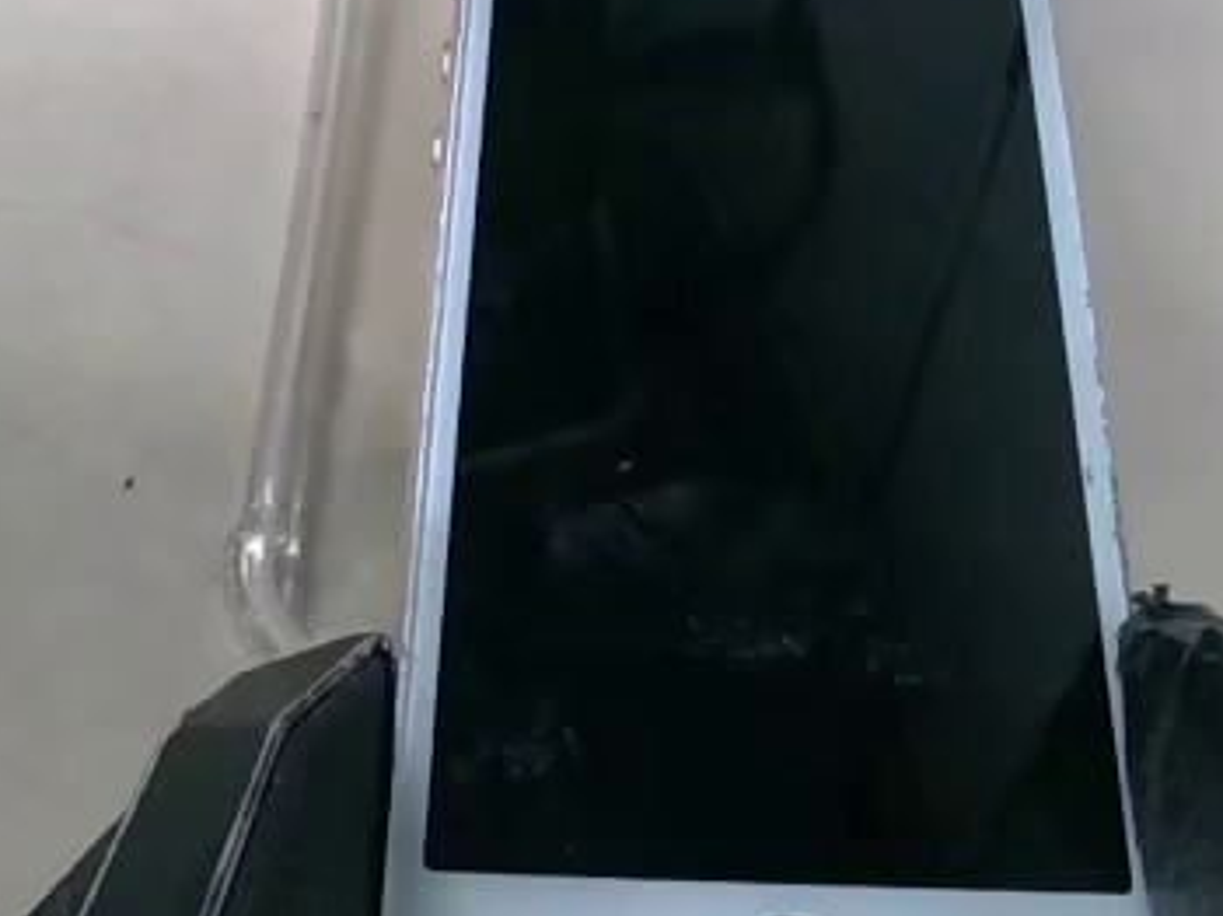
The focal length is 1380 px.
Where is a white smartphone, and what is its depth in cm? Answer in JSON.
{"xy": [763, 812], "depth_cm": 9.4}
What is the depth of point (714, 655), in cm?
9.8
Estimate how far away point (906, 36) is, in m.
0.12
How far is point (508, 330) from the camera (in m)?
0.11
